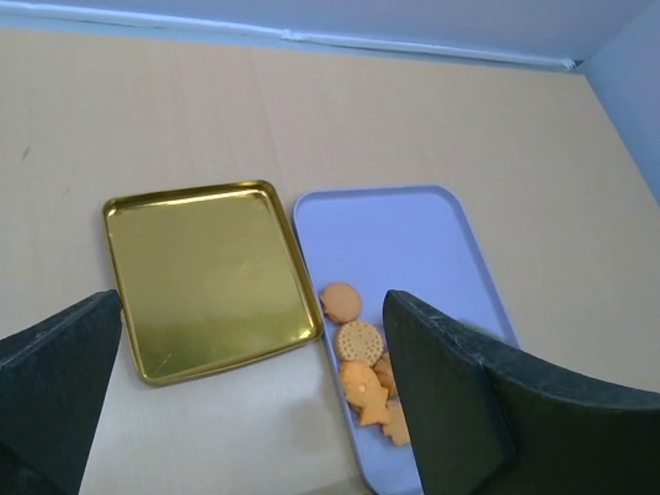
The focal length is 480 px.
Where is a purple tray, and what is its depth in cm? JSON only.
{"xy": [386, 239], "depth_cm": 52.7}
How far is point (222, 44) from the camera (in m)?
0.58
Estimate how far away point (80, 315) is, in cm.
12.1
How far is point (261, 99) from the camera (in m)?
0.56
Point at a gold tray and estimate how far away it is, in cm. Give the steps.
Pixel: (216, 292)
Endpoints: (190, 188), (235, 366)
Size in pixels = √((235 − 190)² + (366 − 188)²) = 184 px
Actual size ≈ 17.7 cm
Depth = focal length × actual size / size in pixels = 480 × 17.7 / 184 = 46.2 cm
